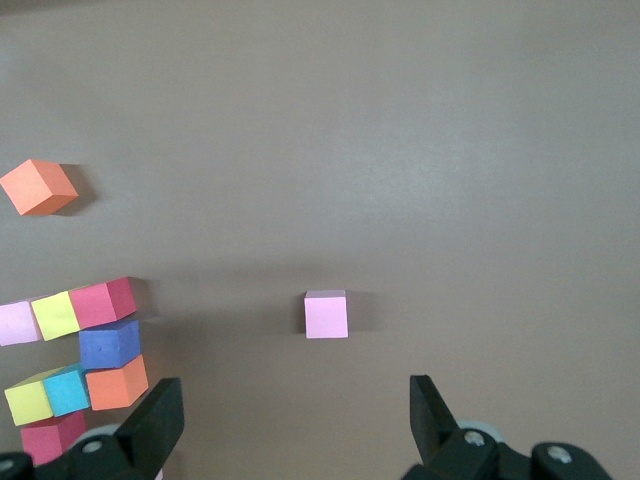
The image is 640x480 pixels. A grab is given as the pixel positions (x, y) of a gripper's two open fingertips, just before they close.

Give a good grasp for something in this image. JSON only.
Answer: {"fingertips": [[301, 312], [352, 311]]}

